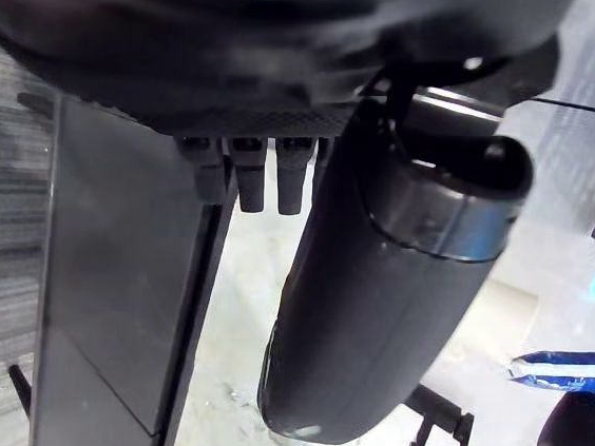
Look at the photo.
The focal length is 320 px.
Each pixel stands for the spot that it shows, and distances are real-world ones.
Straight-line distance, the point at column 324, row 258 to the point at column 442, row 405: 72 cm.
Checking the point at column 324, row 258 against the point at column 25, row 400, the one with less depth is the point at column 324, row 258.
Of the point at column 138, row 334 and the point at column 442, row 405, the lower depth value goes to the point at column 138, row 334.
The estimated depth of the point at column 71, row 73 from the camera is 5 cm.
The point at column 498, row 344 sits 31 cm from the camera.
